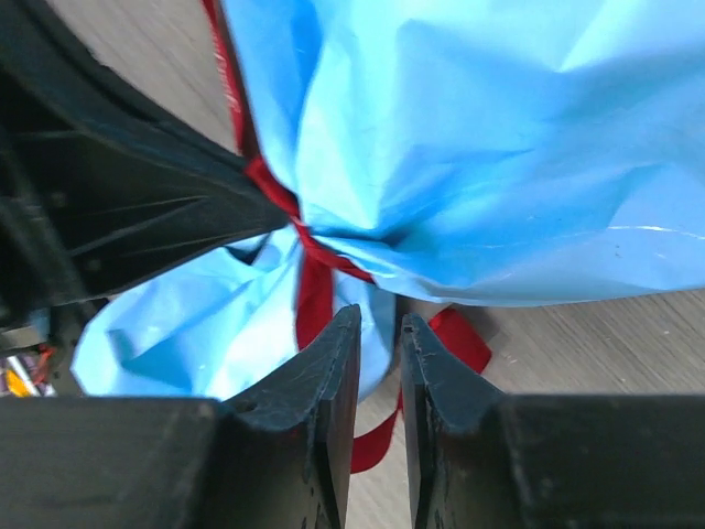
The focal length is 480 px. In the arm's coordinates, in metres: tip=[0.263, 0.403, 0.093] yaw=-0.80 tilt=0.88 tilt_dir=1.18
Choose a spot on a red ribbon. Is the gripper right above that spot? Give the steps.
Red ribbon: pixel (465, 344)
Going straight down, the gripper lands at: (455, 288)
Offset right in the image: about 0.010 m
Offset up in the image: about -0.021 m
Image right, in the arm's axes = (cos(yaw), sin(yaw)) = (cos(-0.80), sin(-0.80)) = (0.697, -0.717)
Image up, in the arm's axes = (-sin(yaw), cos(yaw)) = (0.717, 0.697)
Move = offset right * image right + offset up * image up = 0.010 * (0.697, -0.717) + (-0.021) * (0.717, 0.697) = (-0.008, -0.022) m
Goal = tip + move = (0.263, 0.403) + (-0.008, -0.022) = (0.255, 0.381) m
Distance to move = sqrt((-0.008)^2 + (-0.022)^2) = 0.023 m
Lined up (within 0.02 m)? 0.023 >= 0.02, so no
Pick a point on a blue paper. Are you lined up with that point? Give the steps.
Blue paper: pixel (542, 151)
Going straight down, the gripper lands at: (455, 288)
Offset right in the image: about 0.047 m
Offset up in the image: about 0.050 m
Image right, in the arm's axes = (cos(yaw), sin(yaw)) = (cos(-0.80), sin(-0.80)) = (0.697, -0.717)
Image up, in the arm's axes = (-sin(yaw), cos(yaw)) = (0.717, 0.697)
Move = offset right * image right + offset up * image up = 0.047 * (0.697, -0.717) + 0.050 * (0.717, 0.697) = (0.069, 0.001) m
Goal = tip + move = (0.263, 0.403) + (0.069, 0.001) = (0.332, 0.404) m
Distance to move = sqrt(0.069^2 + 0.001^2) = 0.069 m
Lined up (within 0.02 m)? 0.069 >= 0.02, so no
